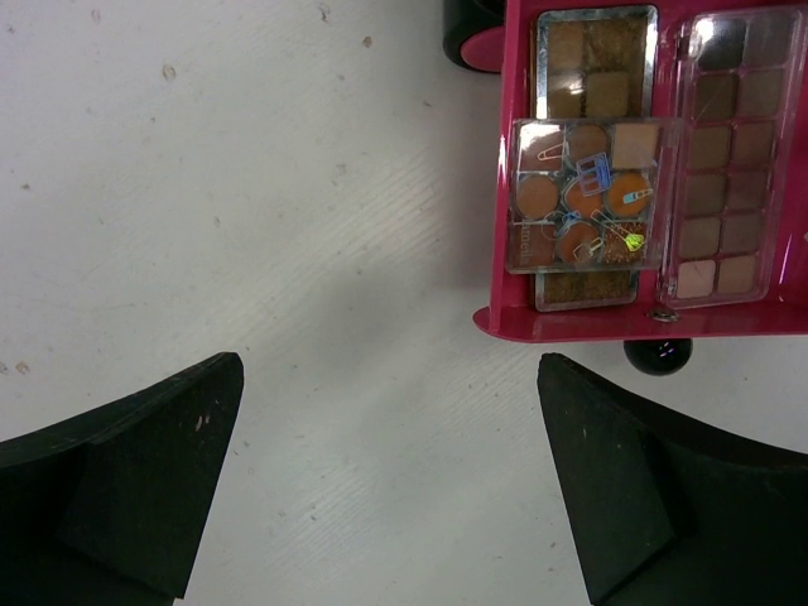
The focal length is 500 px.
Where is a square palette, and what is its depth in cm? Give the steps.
Pixel: (590, 190)
Edges: (592, 120), (592, 269)
Apparent size = 269 - 120 = 149 px
Actual size ≈ 6.3 cm
Distance = focal length × actual size / apparent size = 500 × 6.3 / 149 = 21.1 cm
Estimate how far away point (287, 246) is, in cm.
27.3
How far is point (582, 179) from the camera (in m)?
0.209
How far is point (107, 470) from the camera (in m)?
0.084
